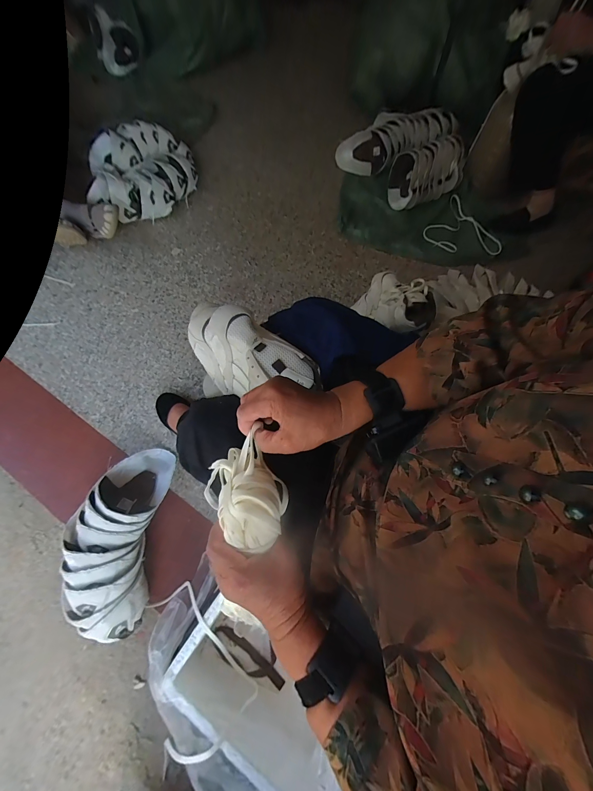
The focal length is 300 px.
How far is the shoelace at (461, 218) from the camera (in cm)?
112.0
